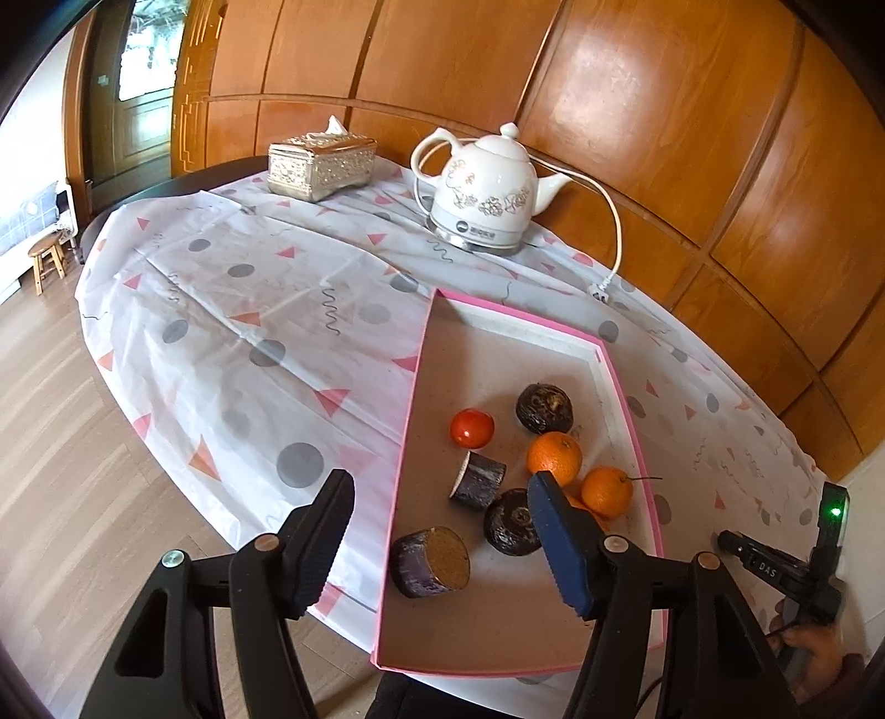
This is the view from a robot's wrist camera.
Operator: will need to grip the tomato, how wide is it
I need it in centimetres. Number only.
Robot: 3.0
Operator: Which one is closer up, the tomato or the kettle?
Robot: tomato
